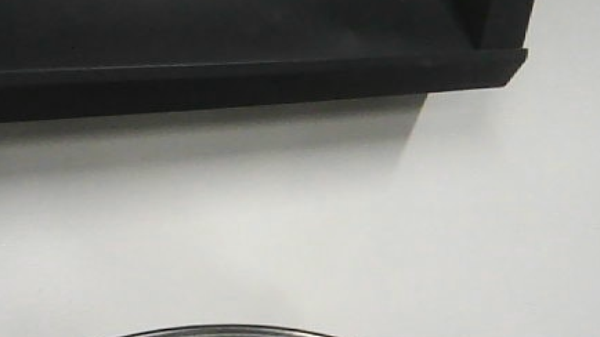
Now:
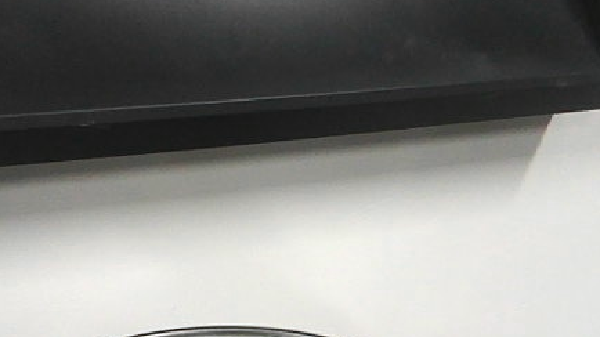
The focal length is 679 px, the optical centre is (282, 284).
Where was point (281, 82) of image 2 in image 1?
[142, 53]
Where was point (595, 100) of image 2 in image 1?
[460, 79]
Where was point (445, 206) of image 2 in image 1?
[325, 184]
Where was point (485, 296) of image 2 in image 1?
[368, 273]
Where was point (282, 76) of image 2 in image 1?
[143, 48]
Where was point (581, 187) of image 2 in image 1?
[455, 165]
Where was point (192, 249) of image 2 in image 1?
[62, 229]
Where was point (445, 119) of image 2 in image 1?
[315, 96]
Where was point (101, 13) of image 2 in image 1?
out of view
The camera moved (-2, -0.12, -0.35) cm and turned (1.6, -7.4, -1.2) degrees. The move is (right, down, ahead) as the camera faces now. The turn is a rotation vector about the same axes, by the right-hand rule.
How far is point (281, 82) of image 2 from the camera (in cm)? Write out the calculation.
Same point in image 1: (142, 53)
Lens distortion: small
With the camera's turn undone = (142, 53) rotated by (-1.6, 7.4, 1.2) degrees = (237, 76)
Shift in x = 237 - 281 = -44 px
Pixels from centre = 237 - 282 = -45 px
Depth = (focal length * move right - pixels from centre * move ahead) / shift = (679 * (-2) - (-45) * (-0.35)) / (-44) = (-1358 - 15.75) / (-44) = -1373.75 / (-44) = 31.2 cm
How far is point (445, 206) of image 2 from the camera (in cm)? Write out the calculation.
Same point in image 1: (325, 184)
Lens distortion: small
With the camera's turn undone = (325, 184) rotated by (-1.6, 7.4, 1.2) degrees = (416, 204)
Shift in x = 416 - 445 = -29 px
Pixels from centre = 416 - 282 = 134 px
Depth = (focal length * move right - pixels from centre * move ahead) / shift = (679 * (-2) - 134 * (-0.35)) / (-29) = (-1358 - (-46.9)) / (-29) = -1311.1 / (-29) = 45.2 cm
